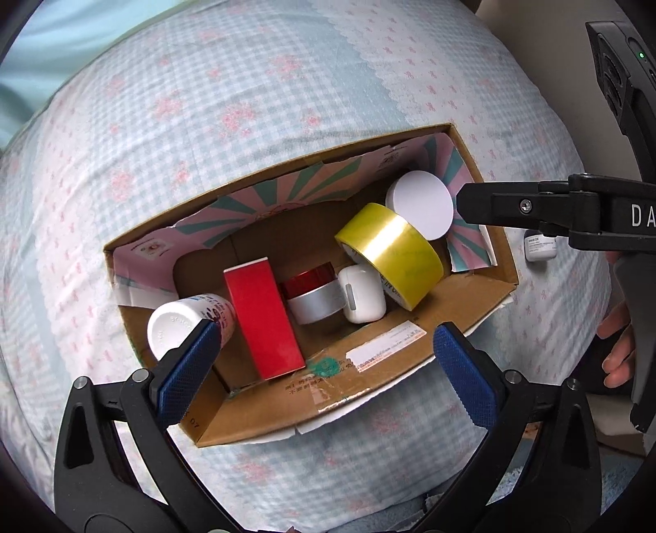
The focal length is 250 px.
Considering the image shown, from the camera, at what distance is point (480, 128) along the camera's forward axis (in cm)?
30.8

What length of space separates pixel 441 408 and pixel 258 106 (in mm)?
443

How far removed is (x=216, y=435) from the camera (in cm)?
14.3

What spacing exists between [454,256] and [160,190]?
0.344 m

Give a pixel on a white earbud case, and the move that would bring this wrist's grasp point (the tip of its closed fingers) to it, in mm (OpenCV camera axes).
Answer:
(363, 295), offset (35, 9, 111)

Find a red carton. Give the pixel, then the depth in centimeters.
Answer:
[263, 316], 20.4 centimeters

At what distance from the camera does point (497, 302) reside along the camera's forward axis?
0.180 meters

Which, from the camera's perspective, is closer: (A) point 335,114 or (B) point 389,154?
(B) point 389,154

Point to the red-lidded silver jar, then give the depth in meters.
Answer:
[314,295], 0.207 meters

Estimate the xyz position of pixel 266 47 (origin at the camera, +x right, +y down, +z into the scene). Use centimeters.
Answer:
(-8.9, -29.5, 26.9)

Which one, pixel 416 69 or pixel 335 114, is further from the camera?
pixel 416 69

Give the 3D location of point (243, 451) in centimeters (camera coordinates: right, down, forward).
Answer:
(-10.2, 24.1, 21.9)

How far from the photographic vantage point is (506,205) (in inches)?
3.20

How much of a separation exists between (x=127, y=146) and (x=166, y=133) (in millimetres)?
64

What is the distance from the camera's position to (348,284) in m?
0.244

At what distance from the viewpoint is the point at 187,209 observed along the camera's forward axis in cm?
15.5

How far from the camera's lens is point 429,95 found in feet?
0.976

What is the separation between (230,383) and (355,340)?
5.59 inches

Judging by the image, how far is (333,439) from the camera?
0.236m

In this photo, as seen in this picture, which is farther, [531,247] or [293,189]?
[531,247]
